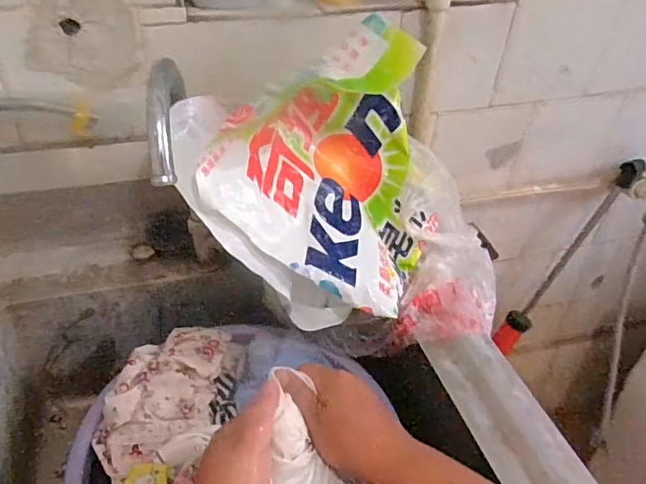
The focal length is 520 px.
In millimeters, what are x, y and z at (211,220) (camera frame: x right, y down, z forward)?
(-107, -21, 494)

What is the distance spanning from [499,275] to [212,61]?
64.0 centimetres

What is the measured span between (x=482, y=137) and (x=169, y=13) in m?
0.455

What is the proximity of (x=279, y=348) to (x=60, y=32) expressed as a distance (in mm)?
411

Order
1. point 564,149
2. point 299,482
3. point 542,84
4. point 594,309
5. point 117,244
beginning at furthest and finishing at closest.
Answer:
point 594,309 > point 564,149 > point 542,84 > point 117,244 > point 299,482

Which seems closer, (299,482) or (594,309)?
(299,482)

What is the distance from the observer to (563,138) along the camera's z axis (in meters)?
0.818

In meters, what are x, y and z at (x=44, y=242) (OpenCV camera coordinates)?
(-0.345, 0.000, 0.622)

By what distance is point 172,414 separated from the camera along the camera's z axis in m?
0.531

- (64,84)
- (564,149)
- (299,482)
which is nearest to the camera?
(299,482)

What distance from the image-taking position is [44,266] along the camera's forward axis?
23.88 inches

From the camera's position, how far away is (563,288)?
3.638ft

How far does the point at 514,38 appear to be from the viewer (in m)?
0.680

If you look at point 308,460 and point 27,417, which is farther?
point 27,417

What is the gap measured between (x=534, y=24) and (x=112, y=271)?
0.600 metres

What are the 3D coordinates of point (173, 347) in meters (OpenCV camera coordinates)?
(-0.169, 0.120, 0.573)

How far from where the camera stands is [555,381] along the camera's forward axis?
1.186 metres

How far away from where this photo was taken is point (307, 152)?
0.575 meters

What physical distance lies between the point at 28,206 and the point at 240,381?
0.330 meters

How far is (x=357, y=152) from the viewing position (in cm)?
61.4

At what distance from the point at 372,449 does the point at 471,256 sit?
31.0 centimetres

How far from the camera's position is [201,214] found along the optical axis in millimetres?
489
